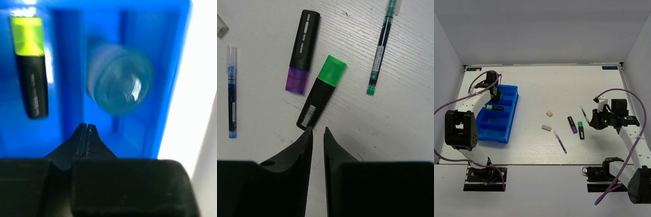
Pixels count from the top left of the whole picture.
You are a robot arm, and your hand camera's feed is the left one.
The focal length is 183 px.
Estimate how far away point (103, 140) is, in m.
0.282
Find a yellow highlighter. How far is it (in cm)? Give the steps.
Location: (30, 81)
Edges: (26, 17), (37, 118)
Size in the image = √((37 - 26)² + (118 - 17)²) = 102 px
Real size ≈ 10.4 cm
Distance = focal length × real size / size in the image = 183 × 10.4 / 102 = 18.7 cm
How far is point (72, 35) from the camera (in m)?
0.161
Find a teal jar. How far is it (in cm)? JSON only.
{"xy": [119, 81], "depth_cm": 16.3}
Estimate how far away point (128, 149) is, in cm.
26.2
